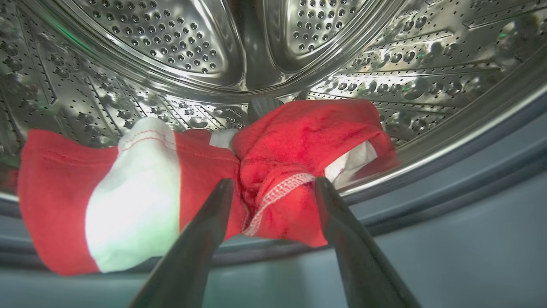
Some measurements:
The point at (370, 185) — depth? Answer: 13.3 cm
i need the depth for the point at (401, 181) Answer: 12.6 cm
what is distance between the point at (370, 185) and the point at (401, 181) Answer: 1.8 cm
